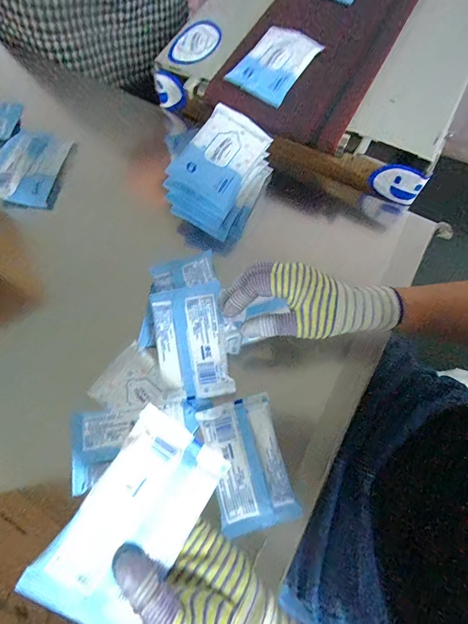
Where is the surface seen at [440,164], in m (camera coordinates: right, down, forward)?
(1.042, -0.742, 1.771)

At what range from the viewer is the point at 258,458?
38.8 cm

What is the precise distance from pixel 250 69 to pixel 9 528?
62.2 centimetres

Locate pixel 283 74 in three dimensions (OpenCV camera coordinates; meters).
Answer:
(0.068, -0.331, 0.490)

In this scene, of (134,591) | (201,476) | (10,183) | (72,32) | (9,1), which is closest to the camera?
(134,591)

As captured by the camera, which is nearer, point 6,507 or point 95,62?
point 6,507

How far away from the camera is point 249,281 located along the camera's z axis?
1.126 feet

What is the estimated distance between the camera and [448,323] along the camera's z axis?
1.273 ft

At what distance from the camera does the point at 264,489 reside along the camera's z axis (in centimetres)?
38.0

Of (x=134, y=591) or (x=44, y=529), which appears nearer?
(x=134, y=591)

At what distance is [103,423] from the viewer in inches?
15.93

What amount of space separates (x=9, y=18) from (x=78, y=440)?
0.785m

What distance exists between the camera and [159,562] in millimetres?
253

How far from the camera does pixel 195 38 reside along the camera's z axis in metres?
0.553

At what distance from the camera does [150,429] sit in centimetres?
26.7

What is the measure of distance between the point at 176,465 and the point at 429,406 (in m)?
0.328

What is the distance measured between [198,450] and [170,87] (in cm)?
56.0

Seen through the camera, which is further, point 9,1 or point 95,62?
point 95,62

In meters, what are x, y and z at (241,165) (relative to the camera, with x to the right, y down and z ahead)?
(0.010, -0.189, 0.455)

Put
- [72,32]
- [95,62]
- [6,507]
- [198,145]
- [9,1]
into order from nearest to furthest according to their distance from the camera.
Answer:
[6,507] → [198,145] → [9,1] → [72,32] → [95,62]

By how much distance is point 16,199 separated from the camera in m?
0.529

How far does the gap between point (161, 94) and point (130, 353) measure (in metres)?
0.442

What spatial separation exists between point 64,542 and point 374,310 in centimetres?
31.1
